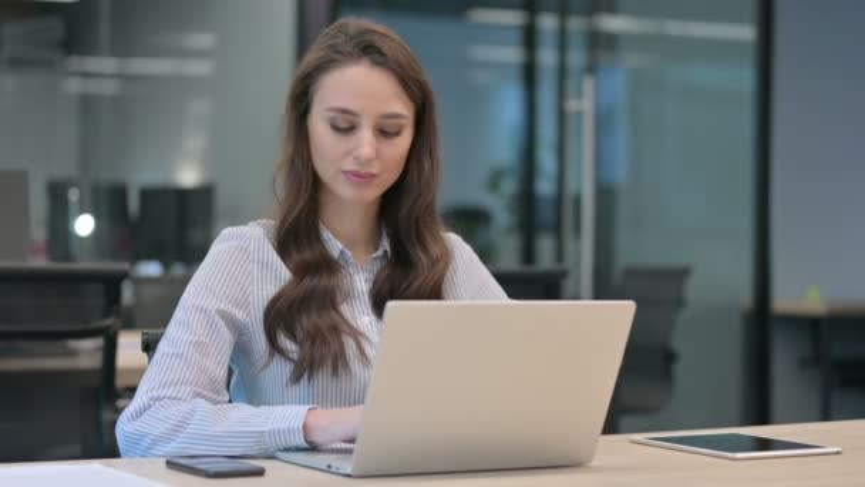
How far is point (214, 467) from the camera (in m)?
2.59
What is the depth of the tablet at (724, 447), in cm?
312.9
